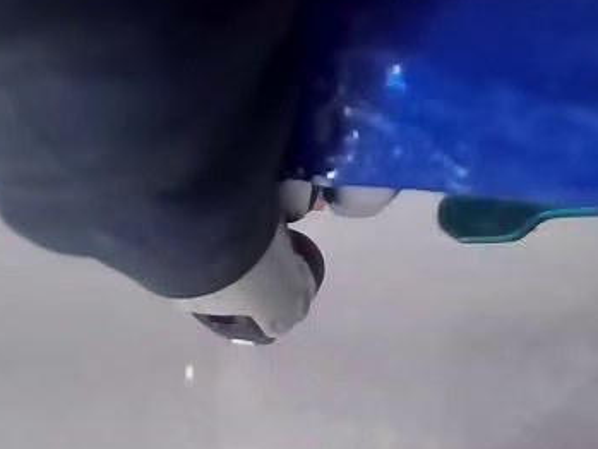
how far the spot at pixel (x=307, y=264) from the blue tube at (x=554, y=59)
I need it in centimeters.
5.8 centimeters.

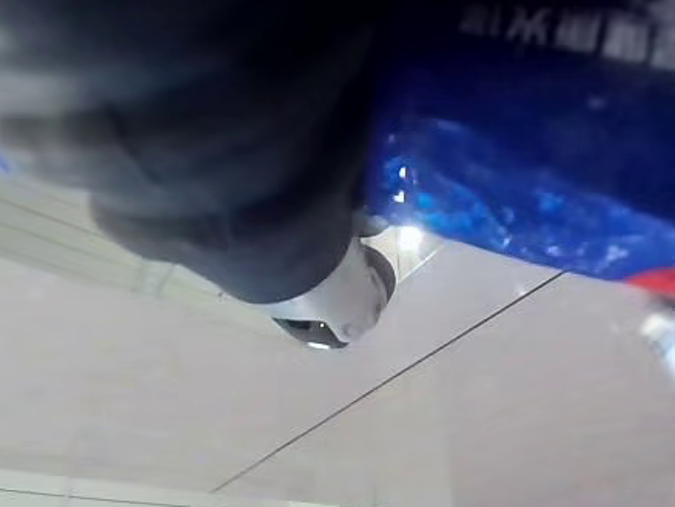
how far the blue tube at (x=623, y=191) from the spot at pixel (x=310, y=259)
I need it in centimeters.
5.0 centimeters.

